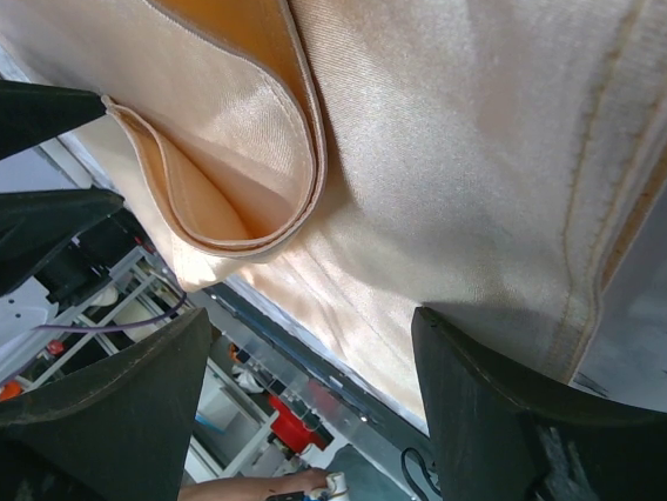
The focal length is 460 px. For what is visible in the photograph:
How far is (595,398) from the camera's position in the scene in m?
0.076

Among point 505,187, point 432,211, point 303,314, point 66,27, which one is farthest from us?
point 303,314

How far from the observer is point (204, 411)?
89.24 inches

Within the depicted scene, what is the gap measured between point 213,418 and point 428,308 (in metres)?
2.401

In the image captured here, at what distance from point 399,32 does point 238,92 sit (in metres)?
0.059

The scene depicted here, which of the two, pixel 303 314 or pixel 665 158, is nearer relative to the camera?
pixel 665 158

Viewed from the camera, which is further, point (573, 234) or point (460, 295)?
point (460, 295)

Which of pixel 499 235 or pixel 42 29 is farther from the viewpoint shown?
pixel 42 29

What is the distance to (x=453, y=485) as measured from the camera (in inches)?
3.94

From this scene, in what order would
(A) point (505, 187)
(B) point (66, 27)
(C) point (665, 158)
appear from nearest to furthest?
(C) point (665, 158), (A) point (505, 187), (B) point (66, 27)

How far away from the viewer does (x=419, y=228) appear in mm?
109

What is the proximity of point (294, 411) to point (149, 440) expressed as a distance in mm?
996

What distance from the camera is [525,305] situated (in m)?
0.100

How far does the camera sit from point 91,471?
0.073 m

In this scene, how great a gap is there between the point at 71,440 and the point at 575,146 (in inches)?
3.33

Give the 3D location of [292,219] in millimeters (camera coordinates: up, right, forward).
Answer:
(9, -11, 127)

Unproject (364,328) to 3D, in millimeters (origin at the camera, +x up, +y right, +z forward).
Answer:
(-33, 13, 193)

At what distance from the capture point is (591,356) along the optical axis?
104 mm

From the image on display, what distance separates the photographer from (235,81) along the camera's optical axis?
0.115m

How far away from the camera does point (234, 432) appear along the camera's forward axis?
7.688 feet

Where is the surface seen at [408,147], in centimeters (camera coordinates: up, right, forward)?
(2.0, 1.4, 9.0)

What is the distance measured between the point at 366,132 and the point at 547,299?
50mm

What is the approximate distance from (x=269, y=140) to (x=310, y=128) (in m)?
0.025
